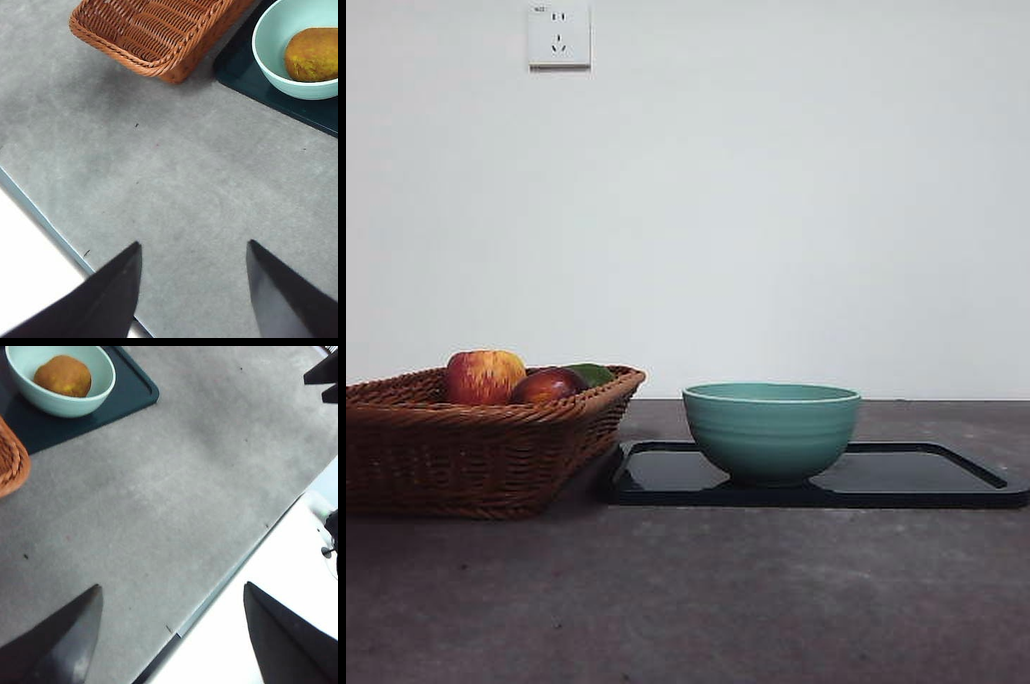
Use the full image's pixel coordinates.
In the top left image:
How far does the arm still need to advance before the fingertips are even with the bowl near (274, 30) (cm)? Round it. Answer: 27 cm or so.
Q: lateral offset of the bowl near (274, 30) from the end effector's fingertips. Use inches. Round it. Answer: Roughly 3 in to the right for the bowl near (274, 30).
